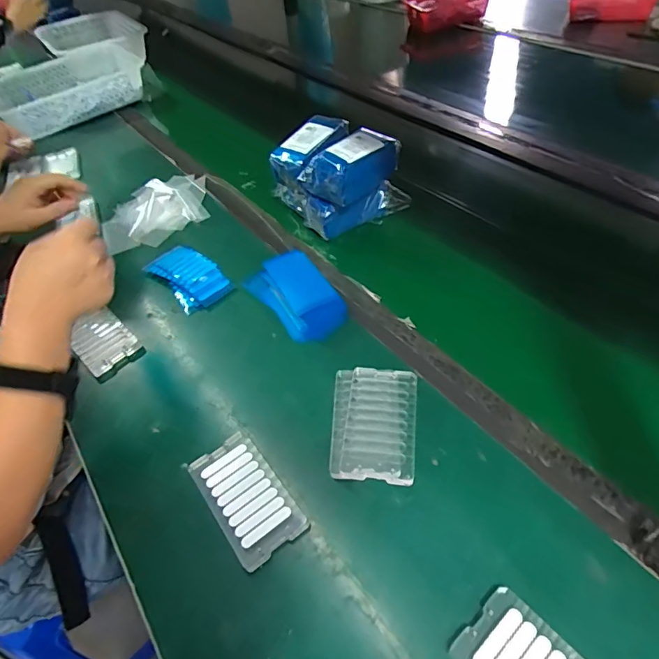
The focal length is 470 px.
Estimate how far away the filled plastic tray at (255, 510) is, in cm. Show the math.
Endpoints: (200, 457), (269, 559)
True span ≈ 11.9 cm
Span in pixels = √((269 − 200)² + (559 − 457)²) = 123 px
Depth = focal length × true span ÷ span in pixels = 470 × 11.9 ÷ 123 = 45.5 cm
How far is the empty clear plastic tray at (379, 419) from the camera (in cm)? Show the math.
Endpoints: (374, 368), (374, 480)
True span ≈ 11.3 cm
Span in pixels = 480 − 368 = 112 px
Depth = focal length × true span ÷ span in pixels = 470 × 11.3 ÷ 112 = 47.4 cm
